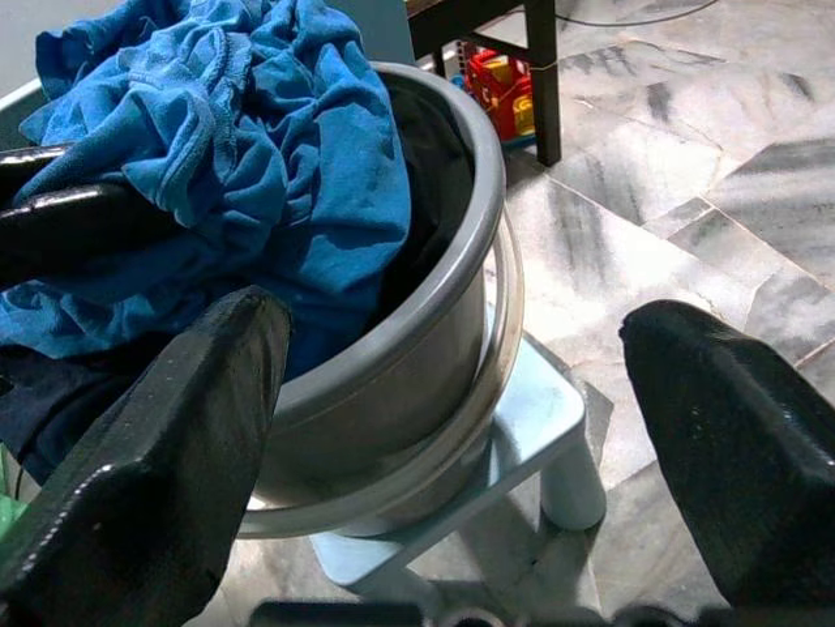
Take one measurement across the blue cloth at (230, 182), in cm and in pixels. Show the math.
True size ≈ 16.1 cm
Edge pixels: (47, 168), (408, 196)
Size in the image = √((408 − 47)² + (196 − 168)²) = 362 px
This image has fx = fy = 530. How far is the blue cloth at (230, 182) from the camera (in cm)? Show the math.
Depth = focal length × true size / size in the image = 530 × 16.1 / 362 = 23.6 cm
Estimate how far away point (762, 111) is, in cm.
109.3
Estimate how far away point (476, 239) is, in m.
0.264
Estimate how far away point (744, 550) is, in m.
0.069
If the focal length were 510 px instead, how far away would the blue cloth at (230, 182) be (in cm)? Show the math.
Depth = focal length × true size / size in the image = 510 × 16.1 / 362 = 22.7 cm
